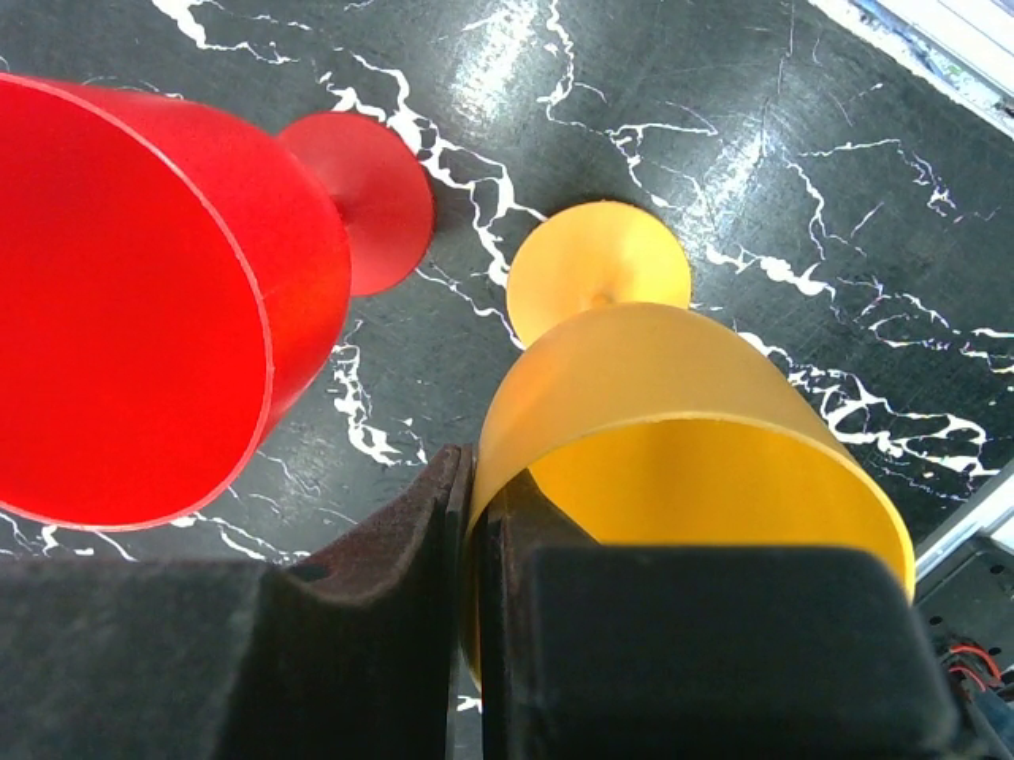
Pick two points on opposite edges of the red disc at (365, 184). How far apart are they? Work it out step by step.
Real size ~ 6.9 cm
Edge pixels: (331, 113), (408, 274)
Size in pixels = sqrt((408 - 331)**2 + (274 - 113)**2) = 178 px
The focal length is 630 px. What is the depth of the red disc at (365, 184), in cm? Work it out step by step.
Distance from the camera = focal length * real size / size in pixels = 630 * 6.9 / 178 = 24.4 cm
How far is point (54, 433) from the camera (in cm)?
13.4
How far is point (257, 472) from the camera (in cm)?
31.6
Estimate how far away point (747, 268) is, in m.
0.257
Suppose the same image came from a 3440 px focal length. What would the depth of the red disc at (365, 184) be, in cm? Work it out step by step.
Distance from the camera = focal length * real size / size in pixels = 3440 * 6.9 / 178 = 133.3 cm
